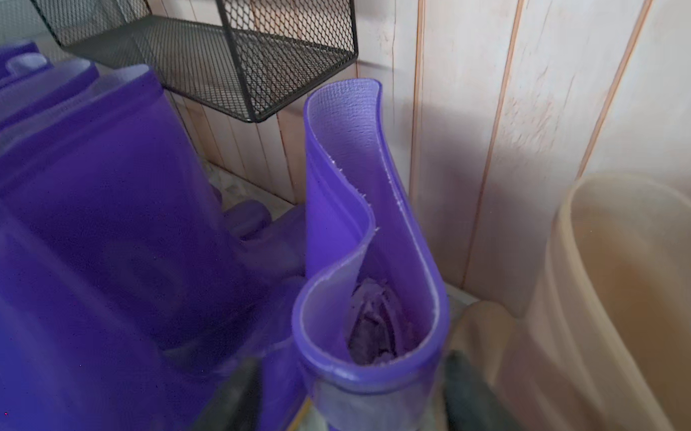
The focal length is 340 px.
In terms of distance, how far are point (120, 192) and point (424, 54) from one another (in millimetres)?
258

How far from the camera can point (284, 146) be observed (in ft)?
1.606

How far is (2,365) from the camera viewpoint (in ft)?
0.459

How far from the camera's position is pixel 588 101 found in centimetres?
23.3

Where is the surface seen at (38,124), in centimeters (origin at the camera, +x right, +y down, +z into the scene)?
(-17.7, -5.0, 19.6)

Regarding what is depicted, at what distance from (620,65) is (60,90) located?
14.82 inches

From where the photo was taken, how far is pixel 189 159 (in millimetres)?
268

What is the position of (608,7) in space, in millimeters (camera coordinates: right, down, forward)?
(166, -122, 196)

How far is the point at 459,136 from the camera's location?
0.315 m

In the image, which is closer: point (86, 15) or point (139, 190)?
point (139, 190)

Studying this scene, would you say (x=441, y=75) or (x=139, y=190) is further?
(x=441, y=75)

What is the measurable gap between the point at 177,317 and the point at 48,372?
0.459 ft

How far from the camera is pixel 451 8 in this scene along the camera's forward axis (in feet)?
0.830

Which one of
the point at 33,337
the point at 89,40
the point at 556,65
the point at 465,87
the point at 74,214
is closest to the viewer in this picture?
the point at 33,337

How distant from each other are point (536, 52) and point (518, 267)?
0.670ft

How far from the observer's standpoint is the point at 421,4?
26.4 cm

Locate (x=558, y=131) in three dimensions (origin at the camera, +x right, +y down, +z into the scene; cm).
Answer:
(16.9, -6.3, 25.7)

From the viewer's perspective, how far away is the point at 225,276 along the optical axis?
1.047 ft

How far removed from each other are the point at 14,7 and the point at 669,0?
21.97 inches

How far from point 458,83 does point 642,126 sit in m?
0.134

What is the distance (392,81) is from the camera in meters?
0.324

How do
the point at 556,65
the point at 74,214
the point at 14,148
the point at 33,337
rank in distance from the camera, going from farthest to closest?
the point at 556,65 → the point at 74,214 → the point at 14,148 → the point at 33,337

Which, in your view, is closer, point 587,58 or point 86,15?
point 587,58
